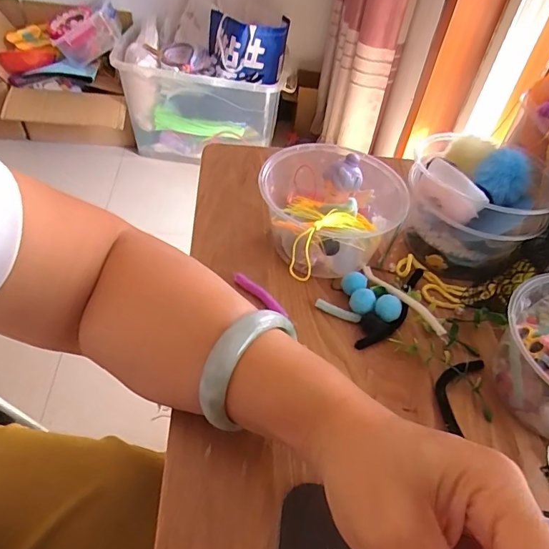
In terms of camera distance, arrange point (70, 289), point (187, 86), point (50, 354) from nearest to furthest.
point (70, 289)
point (50, 354)
point (187, 86)

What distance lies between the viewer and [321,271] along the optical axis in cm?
34.9

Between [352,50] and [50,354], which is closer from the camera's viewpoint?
[50,354]

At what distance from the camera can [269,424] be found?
8.19 inches

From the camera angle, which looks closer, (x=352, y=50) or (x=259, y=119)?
(x=352, y=50)

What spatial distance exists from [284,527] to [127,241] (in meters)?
0.189

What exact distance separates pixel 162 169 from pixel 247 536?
155.2 centimetres

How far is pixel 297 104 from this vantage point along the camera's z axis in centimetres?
174.3

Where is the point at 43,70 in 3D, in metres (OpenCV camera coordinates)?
(-0.718, -0.632, 1.467)

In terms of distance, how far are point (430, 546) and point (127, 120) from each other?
1.612 m

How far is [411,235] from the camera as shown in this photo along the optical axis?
15.00 inches

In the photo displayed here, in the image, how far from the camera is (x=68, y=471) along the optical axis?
352 mm

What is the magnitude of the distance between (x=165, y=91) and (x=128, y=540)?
1.387 metres

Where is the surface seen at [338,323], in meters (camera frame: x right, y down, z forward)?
(0.049, 0.038, 0.320)

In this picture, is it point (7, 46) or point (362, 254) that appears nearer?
point (362, 254)

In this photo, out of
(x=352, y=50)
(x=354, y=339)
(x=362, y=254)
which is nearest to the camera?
(x=354, y=339)

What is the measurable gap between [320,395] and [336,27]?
4.890 ft

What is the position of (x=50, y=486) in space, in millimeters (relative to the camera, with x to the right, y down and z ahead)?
(-178, 170, 344)

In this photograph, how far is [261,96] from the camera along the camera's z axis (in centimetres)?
140.6

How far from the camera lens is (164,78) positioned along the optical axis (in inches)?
55.63

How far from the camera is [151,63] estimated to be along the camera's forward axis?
141.1 centimetres

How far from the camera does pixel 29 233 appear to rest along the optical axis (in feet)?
0.809

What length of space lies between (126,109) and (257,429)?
4.945 ft
